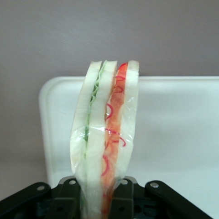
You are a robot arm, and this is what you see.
<question>Distance of point x=115, y=31 from camera < 20 inches?</question>
<answer>yep</answer>
<question>What's the camera depth reading for the tray seen at x=185, y=137? I need it in inches. A rough figure will do.</question>
<answer>10 inches</answer>
<question>Which lies at a shorter distance from the camera: point x=91, y=194 or point x=193, y=151?</question>
<answer>point x=91, y=194</answer>
<question>i need the depth for point x=183, y=44
I need it in inches. A rough figure will do.</question>
<answer>9 inches</answer>
<question>So how far away from us is point x=68, y=72 in this picture? I need it in inches. A rough figure will do.</question>
<answer>10 inches</answer>
<question>Depth of point x=103, y=112 from the viewer? I need it in inches. A rough figure will do.</question>
<answer>5 inches</answer>
<question>Find the depth of point x=87, y=138. I need it in inches. A rough figure will do.</question>
<answer>5 inches</answer>
